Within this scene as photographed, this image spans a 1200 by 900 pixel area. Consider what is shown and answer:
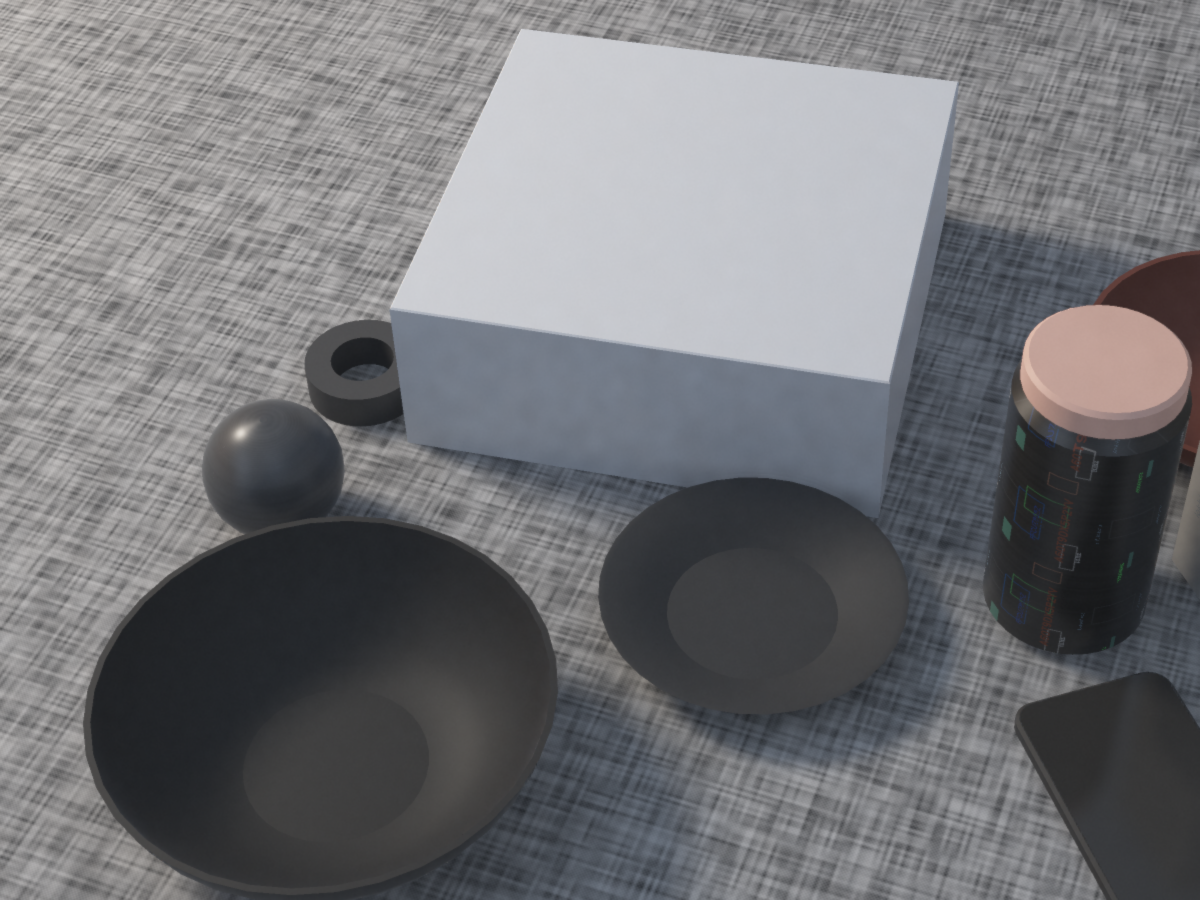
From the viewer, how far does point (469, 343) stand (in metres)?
1.02

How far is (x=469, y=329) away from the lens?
3.337 feet

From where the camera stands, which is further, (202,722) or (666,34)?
(666,34)

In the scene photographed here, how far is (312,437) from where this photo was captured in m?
1.01

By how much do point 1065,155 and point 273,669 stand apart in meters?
0.55

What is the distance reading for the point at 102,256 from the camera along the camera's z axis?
3.914 ft

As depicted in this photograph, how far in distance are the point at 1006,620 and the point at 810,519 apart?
0.10 m

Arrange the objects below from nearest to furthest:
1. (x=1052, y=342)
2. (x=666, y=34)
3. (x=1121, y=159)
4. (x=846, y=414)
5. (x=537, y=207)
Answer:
(x=1052, y=342) < (x=846, y=414) < (x=537, y=207) < (x=1121, y=159) < (x=666, y=34)

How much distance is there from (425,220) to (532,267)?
185mm

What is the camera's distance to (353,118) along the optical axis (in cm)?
127.2

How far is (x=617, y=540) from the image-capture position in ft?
3.31

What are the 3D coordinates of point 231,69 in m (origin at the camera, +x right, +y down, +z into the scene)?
(-0.222, -0.229, 1.310)

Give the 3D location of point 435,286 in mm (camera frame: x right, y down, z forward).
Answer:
(-78, -77, 1030)

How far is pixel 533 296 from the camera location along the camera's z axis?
1.02 meters

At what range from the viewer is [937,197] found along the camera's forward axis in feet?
3.61

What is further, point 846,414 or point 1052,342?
point 846,414

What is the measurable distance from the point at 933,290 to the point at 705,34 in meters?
0.26
